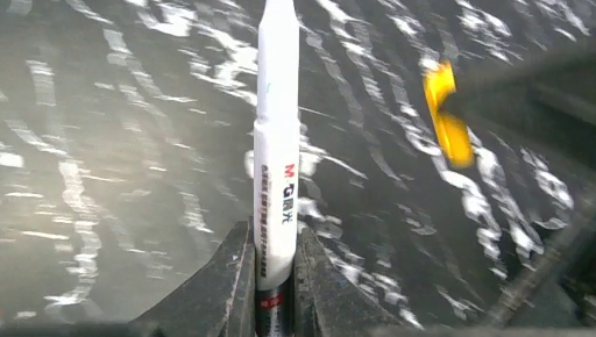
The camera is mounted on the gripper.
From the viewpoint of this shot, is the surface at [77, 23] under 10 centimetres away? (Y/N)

N

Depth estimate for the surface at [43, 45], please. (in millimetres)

Depth: 286 millimetres.

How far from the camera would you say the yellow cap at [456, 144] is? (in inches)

That's 8.9 inches.

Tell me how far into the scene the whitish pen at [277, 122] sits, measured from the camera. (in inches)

Around 4.1 inches.

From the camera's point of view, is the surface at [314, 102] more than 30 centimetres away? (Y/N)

Y

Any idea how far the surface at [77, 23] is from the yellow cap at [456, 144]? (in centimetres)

My estimate is 22.9 centimetres.

